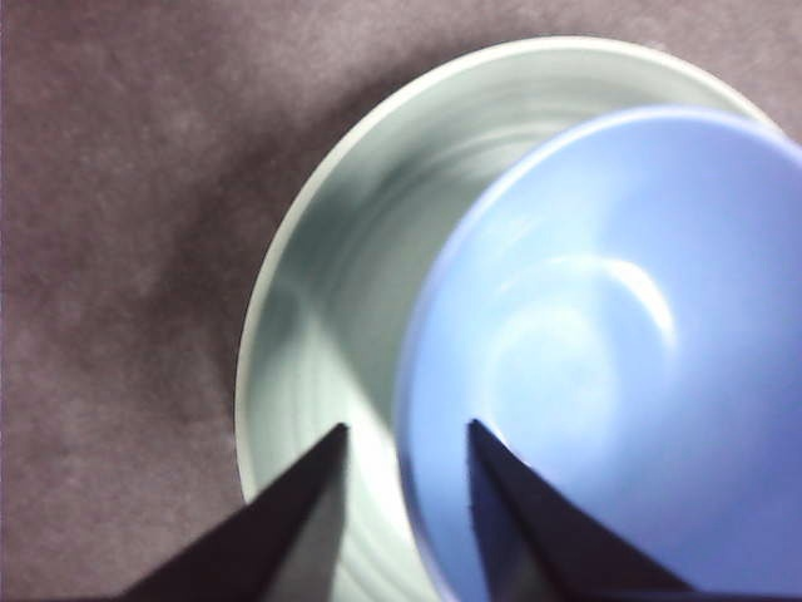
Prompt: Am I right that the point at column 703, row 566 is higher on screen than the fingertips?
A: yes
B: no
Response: B

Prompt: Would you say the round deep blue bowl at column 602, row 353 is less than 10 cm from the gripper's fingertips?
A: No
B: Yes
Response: B

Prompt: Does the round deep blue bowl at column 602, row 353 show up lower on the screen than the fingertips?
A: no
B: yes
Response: A

